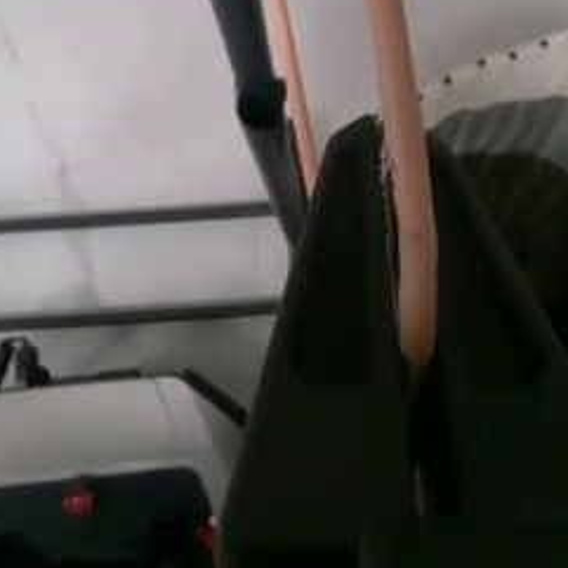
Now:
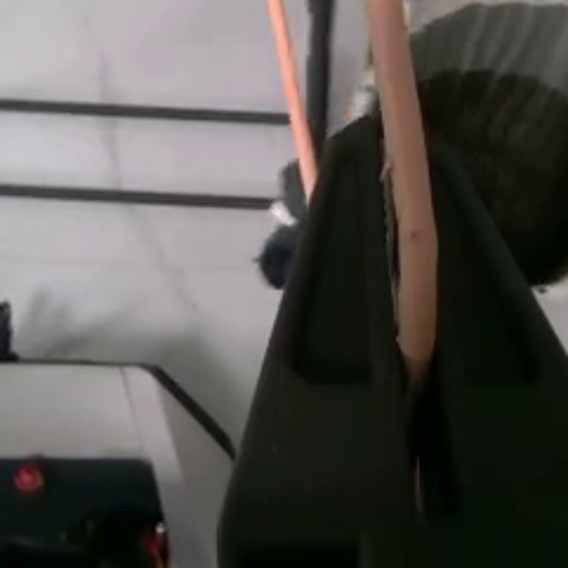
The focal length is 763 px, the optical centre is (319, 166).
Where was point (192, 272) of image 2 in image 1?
hidden
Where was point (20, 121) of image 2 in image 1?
out of view
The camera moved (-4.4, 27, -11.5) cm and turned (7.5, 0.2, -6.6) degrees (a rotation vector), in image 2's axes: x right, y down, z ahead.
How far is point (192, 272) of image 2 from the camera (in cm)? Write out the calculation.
Same point in image 1: hidden, so can't triangulate
Depth ≈ 114.3 cm
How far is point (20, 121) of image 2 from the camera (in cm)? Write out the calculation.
Same point in image 1: out of view, so can't triangulate
Depth ≈ 120.7 cm
